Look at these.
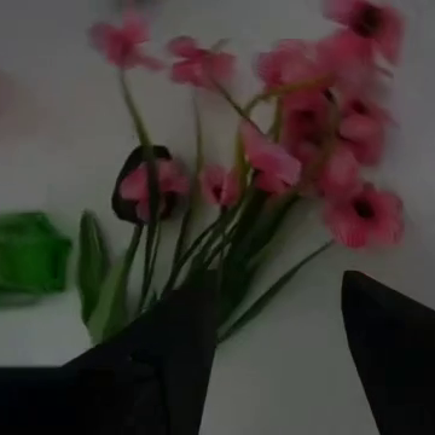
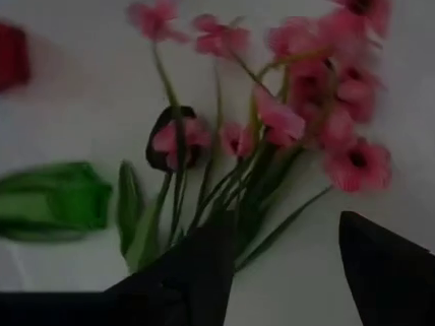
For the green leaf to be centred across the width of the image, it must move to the right.
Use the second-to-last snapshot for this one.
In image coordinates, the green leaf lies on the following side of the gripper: left.
